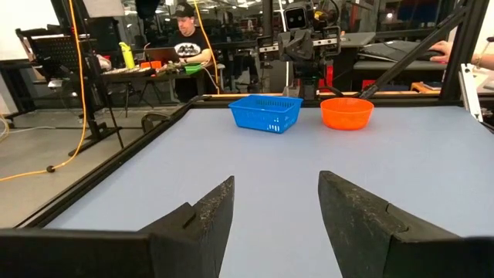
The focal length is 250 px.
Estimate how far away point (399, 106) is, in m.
0.677
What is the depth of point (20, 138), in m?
2.883
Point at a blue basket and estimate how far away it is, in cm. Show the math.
Position in the image: (265, 113)
Endpoints: (232, 111), (297, 116)
Apparent size = √((297 − 232)² + (116 − 111)²) = 65 px
Physical size ≈ 16.0 cm
Distance from the camera = focal length × physical size ÷ apparent size = 250 × 16.0 ÷ 65 = 61.5 cm
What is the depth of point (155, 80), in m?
2.055
